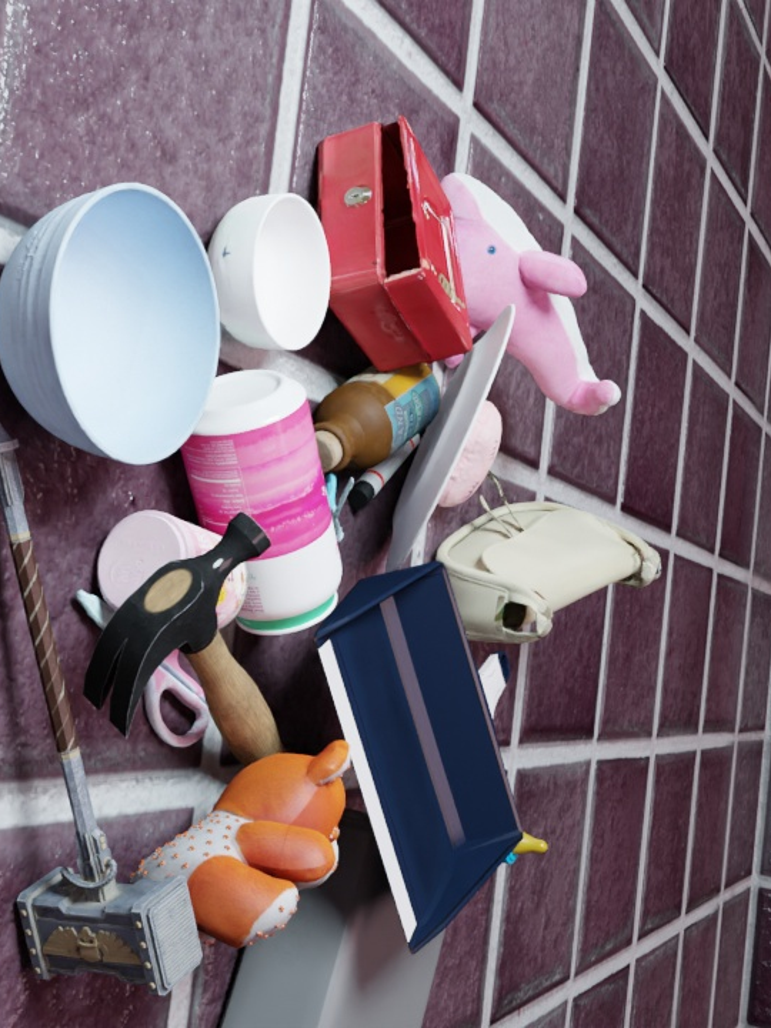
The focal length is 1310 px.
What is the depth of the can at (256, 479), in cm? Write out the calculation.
Opposite edges: (234, 371), (289, 633)
Physical size across the view ≈ 18.0 cm
Size in the image = √((289 - 234)² + (633 - 371)²) = 268 px
Distance = focal length × physical size / size in the image = 1310 × 18.0 / 268 = 88.0 cm
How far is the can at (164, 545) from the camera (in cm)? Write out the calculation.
Opposite edges: (98, 553), (246, 580)
Physical size across the view ≈ 9.4 cm
Size in the image = √((246 - 98)² + (580 - 553)²) = 150 px
Distance = focal length × physical size / size in the image = 1310 × 9.4 / 150 = 82.1 cm
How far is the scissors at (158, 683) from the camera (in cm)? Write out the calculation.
Opposite edges: (89, 592), (182, 749)
Physical size across the view ≈ 11.7 cm
Size in the image = √((182 - 89)² + (749 - 592)²) = 182 px
Distance = focal length × physical size / size in the image = 1310 × 11.7 / 182 = 84.2 cm
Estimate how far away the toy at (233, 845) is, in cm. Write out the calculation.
Opposite edges: (192, 908), (349, 760)
Physical size across the view ≈ 13.9 cm
Size in the image = √((349 - 192)² + (908 - 760)²) = 216 px
Distance = focal length × physical size / size in the image = 1310 × 13.9 / 216 = 84.3 cm
